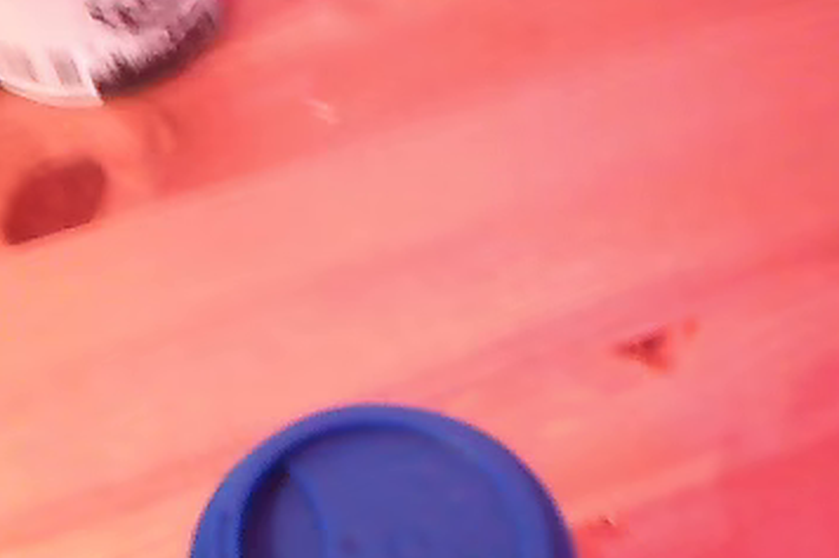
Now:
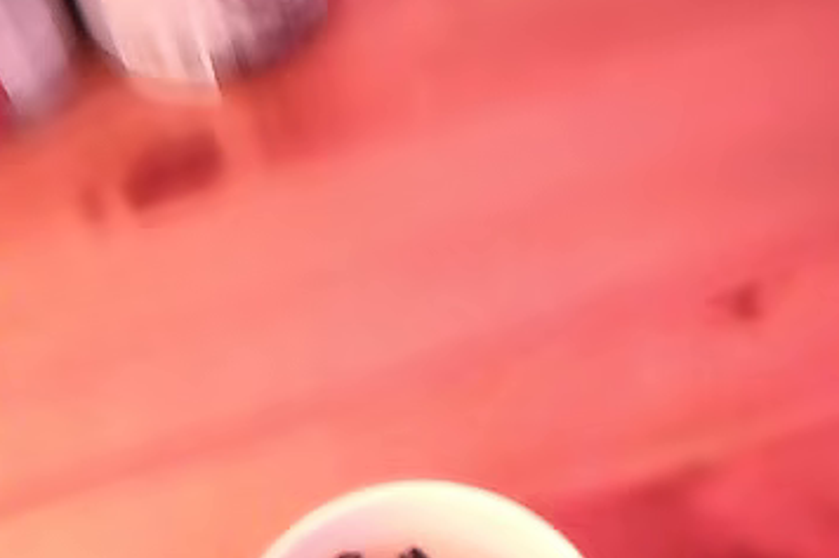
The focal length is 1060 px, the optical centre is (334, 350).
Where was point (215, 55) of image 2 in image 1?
[95, 72]
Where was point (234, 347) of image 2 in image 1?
[121, 399]
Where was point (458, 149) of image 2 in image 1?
[359, 176]
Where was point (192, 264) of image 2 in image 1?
[75, 307]
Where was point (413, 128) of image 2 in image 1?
[312, 152]
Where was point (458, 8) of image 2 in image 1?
[359, 17]
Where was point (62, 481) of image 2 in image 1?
out of view
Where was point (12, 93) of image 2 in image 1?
out of view
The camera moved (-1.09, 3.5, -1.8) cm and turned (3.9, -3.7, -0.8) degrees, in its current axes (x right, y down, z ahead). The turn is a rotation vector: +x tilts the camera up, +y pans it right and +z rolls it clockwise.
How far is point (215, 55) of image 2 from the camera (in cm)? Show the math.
Match in image 1: (95, 72)
Lens distortion: small
Without the rotation = (95, 72) rotated by (-3.9, 3.7, 0.8) degrees = (172, 148)
Parallax in y = 148 - 55 = 93 px
Pixels from centre = 148 - 350 = -202 px
Depth = (focal length * move down - pixels from centre * move ahead) / parallax = (1060 * 3.5 - (-202) * (-1.8)) / 93 = (3710 - 363.6) / 93 = 3346.4 / 93 = 36.0 cm
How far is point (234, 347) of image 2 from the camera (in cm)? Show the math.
Match in image 1: (121, 399)
Lens distortion: small
Without the rotation = (121, 399) rotated by (-3.9, 3.7, 0.8) degrees = (189, 468)
Parallax in y = 468 - 347 = 121 px
Pixels from centre = 468 - 350 = 118 px
Depth = (focal length * move down - pixels from centre * move ahead) / parallax = (1060 * 3.5 - 118 * (-1.8)) / 121 = (3710 - (-212.4)) / 121 = 3922.4 / 121 = 32.4 cm
